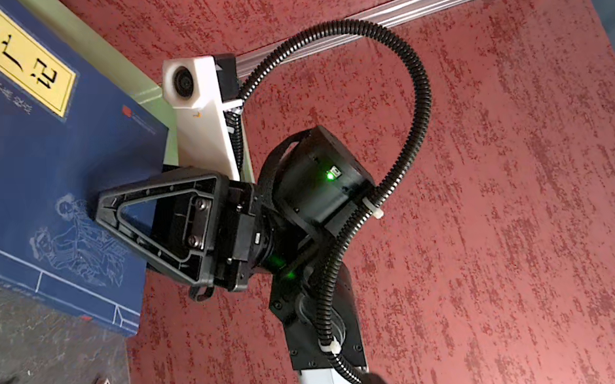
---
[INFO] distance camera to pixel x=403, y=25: 36 in
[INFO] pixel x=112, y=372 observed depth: 30 in
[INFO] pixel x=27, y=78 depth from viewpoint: 7 in
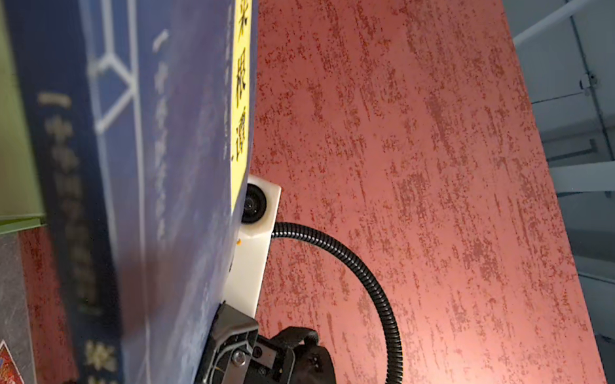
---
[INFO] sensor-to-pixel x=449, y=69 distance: 34 in
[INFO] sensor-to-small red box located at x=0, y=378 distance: 23 in
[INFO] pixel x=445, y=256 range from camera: 34 in
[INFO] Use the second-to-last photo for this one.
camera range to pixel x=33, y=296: 7 in
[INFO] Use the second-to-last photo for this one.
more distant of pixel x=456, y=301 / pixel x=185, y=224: pixel x=456, y=301
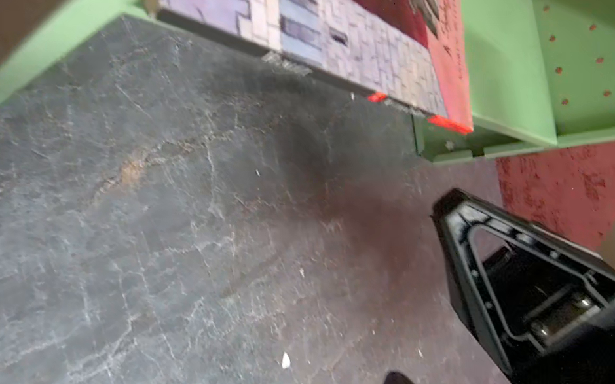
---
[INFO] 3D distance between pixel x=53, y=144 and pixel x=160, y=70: 3 in
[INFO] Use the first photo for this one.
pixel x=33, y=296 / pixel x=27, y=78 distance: 4 in
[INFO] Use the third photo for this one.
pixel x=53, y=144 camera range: 7 in
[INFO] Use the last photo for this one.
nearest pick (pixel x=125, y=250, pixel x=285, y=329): pixel x=125, y=250
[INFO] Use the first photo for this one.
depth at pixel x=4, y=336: 20 in
